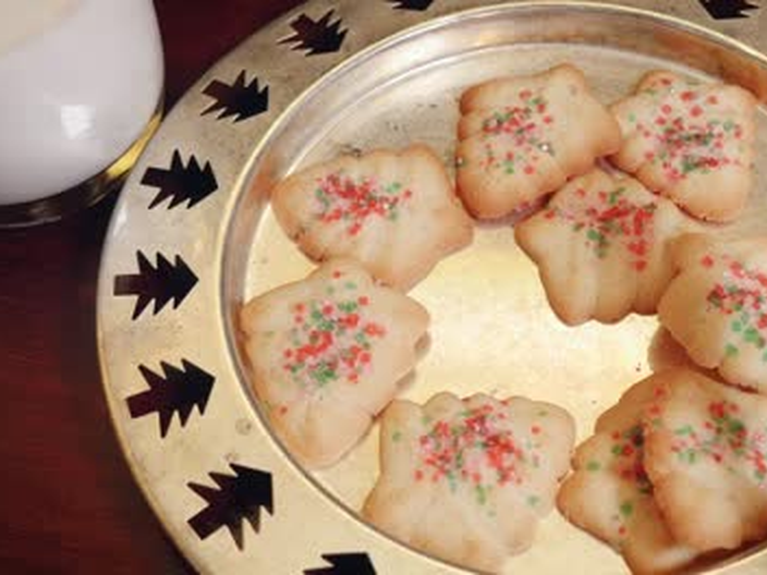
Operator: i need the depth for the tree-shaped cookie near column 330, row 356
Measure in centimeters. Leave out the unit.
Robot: 40.6
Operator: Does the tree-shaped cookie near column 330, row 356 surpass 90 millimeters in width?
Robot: No
